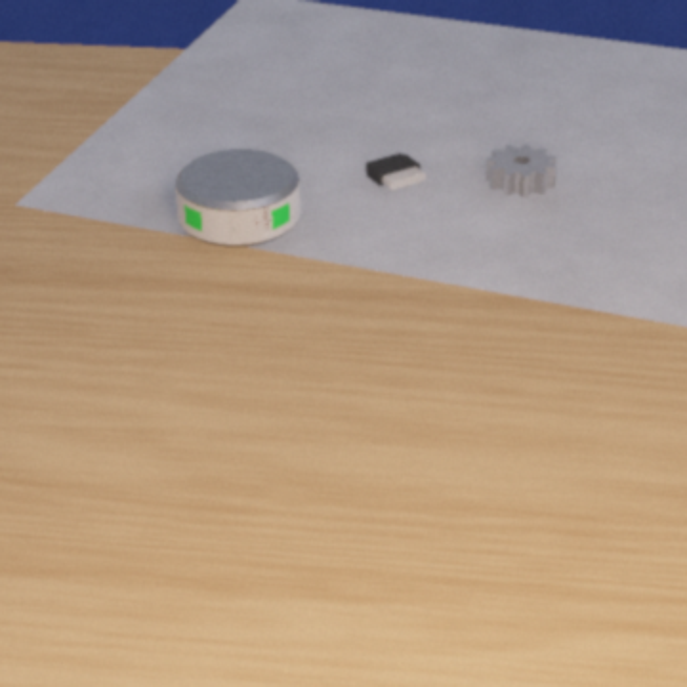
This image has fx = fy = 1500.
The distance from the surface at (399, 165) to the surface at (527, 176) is 9 cm.
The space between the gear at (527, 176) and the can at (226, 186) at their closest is 14 cm.
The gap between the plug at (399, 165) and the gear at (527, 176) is 4 cm.
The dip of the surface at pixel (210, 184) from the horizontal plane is 0 deg.
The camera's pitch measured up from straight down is 56 deg.
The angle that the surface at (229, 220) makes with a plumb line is 1 deg.
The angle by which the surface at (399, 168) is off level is 5 deg.
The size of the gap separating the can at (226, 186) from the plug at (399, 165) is 6 cm.
